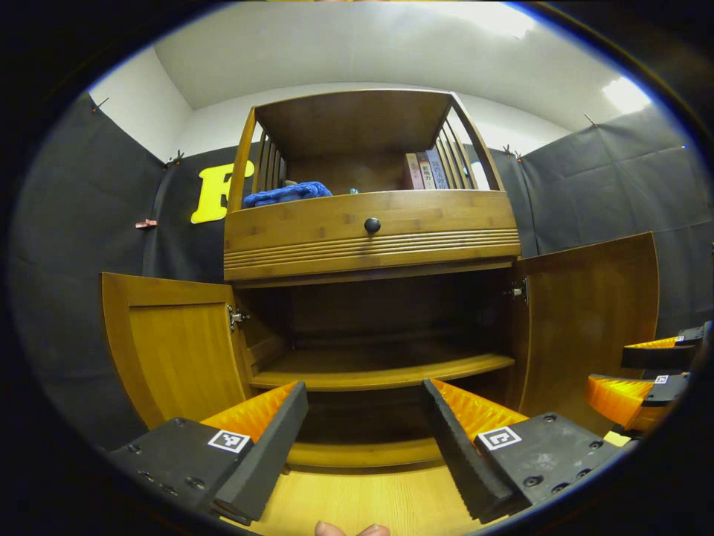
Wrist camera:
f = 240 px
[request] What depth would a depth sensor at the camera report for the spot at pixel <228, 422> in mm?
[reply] 78 millimeters
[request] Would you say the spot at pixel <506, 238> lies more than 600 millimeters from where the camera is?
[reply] no
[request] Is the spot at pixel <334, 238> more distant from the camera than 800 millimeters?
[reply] no
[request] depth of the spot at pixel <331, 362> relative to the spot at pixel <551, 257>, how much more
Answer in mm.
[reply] 280 millimeters
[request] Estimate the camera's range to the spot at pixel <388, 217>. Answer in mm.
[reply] 393 millimeters
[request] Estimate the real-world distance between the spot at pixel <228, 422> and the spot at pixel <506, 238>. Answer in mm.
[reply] 457 millimeters
